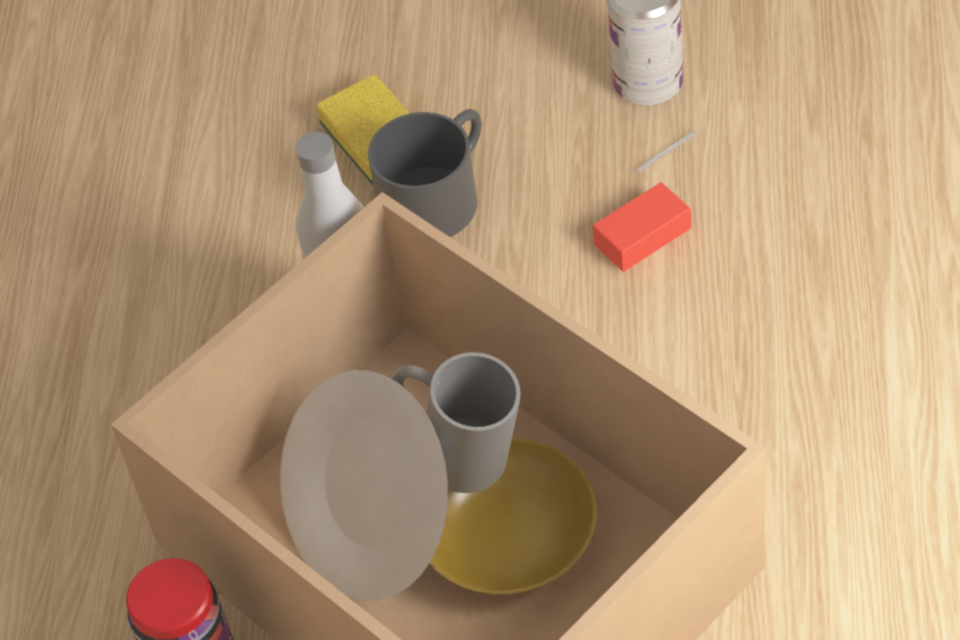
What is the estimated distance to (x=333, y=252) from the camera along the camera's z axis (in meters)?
1.847

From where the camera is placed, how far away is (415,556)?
5.849ft

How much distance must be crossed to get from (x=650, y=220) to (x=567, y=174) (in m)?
0.116

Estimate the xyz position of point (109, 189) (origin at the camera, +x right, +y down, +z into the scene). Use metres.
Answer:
(-0.347, -0.122, 2.134)

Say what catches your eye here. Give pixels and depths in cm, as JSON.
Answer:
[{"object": "bowl", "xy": [518, 524], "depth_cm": 185.7}, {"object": "plate", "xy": [364, 485], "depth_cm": 182.9}]

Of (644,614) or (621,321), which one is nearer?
(644,614)

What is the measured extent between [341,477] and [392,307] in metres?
0.183

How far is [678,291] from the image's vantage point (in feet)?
6.551

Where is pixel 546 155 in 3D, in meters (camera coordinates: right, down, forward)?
(0.061, -0.152, 2.108)

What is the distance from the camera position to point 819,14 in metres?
2.186

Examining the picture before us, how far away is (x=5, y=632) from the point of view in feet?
6.063

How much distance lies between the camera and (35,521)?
75.27 inches

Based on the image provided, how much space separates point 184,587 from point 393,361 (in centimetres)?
34.9

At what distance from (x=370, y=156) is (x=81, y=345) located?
0.306 metres

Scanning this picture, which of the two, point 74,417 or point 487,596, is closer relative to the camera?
point 487,596

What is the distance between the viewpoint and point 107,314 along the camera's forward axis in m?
2.042

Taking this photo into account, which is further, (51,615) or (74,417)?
(74,417)

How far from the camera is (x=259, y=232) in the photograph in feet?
6.837
